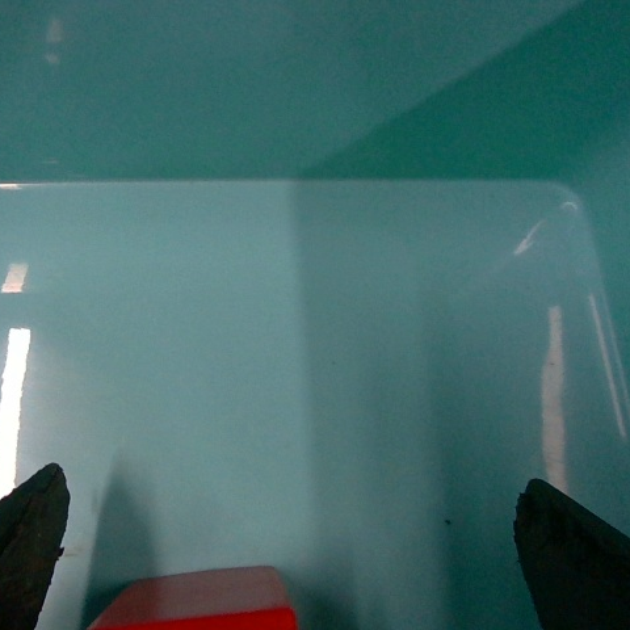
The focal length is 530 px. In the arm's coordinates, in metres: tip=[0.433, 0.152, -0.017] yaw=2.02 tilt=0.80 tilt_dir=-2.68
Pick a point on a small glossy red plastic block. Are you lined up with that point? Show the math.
Small glossy red plastic block: pixel (172, 596)
Where the gripper would land if lowered straight down: (281, 452)
Gap right in the picture ≈ -0.021 m
Gap up in the picture ≈ -0.028 m
Picture right, in the arm's axes = (cos(yaw), sin(yaw)) = (cos(2.02), sin(2.02)) = (-0.434, 0.901)
Picture up, in the arm's axes = (-sin(yaw), cos(yaw)) = (-0.901, -0.434)
Move = gap right · picture right + gap up · picture up = -0.021 · (-0.434, 0.901) + (-0.028) · (-0.901, -0.434) = (0.034, -0.007) m
Goal = tip + move = (0.433, 0.152) + (0.034, -0.007) = (0.467, 0.145) m
Length of the move = √(0.034² + (-0.007)²) = 0.035 m
Lined up (within 0.02 m)? 0.035 ≥ 0.02, so no
